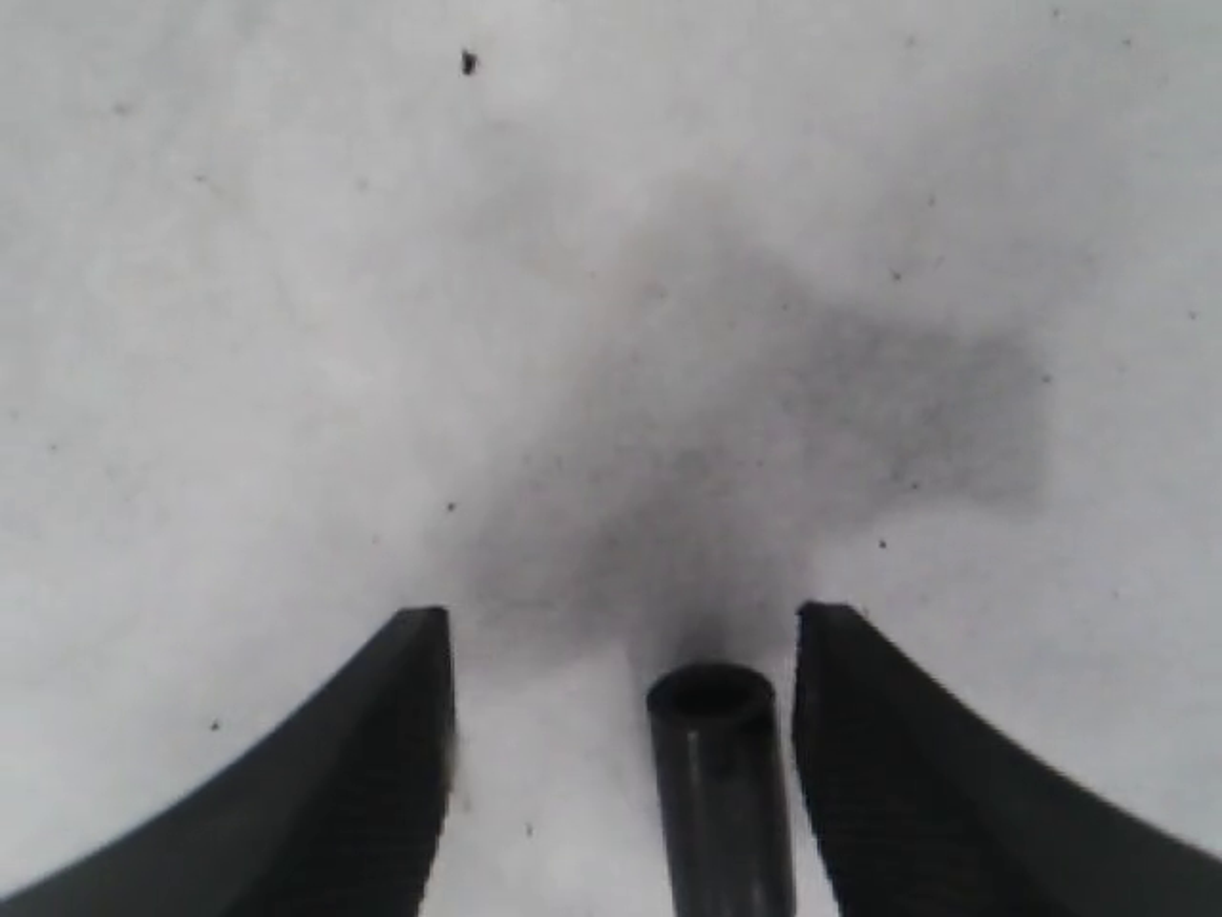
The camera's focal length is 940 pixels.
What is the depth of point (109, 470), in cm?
12.9
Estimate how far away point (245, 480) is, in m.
0.130
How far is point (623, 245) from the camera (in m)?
0.125
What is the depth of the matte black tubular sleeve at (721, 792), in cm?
12.9
